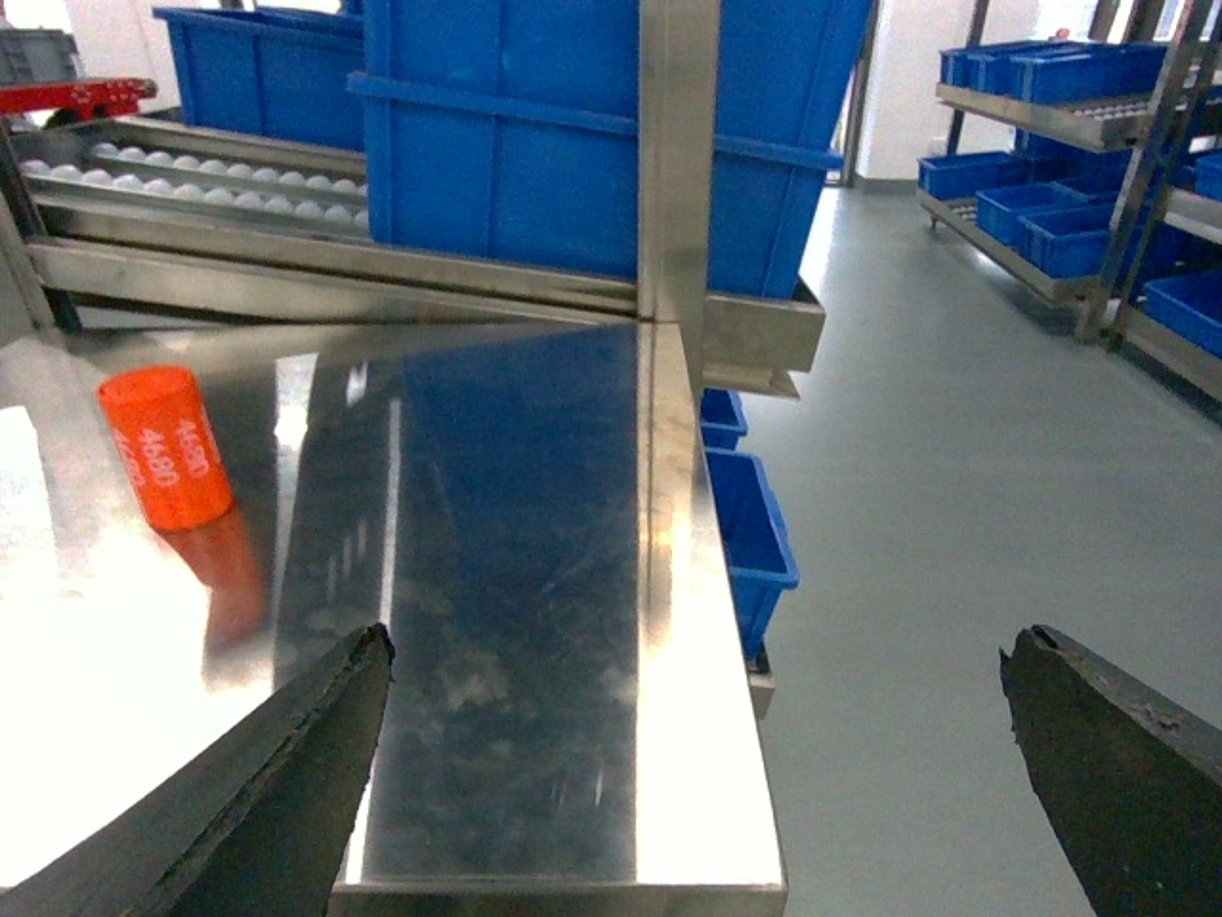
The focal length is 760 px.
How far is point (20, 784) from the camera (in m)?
0.291
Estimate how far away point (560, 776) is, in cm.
29.2
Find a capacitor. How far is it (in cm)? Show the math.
Location: (168, 447)
Edge pixels: (140, 369), (194, 530)
Size in pixels = √((194 − 140)² + (530 − 369)²) = 170 px
Actual size ≈ 9.4 cm
Distance = focal length × actual size ÷ size in pixels = 760 × 9.4 ÷ 170 = 42.0 cm
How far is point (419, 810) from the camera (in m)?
0.279
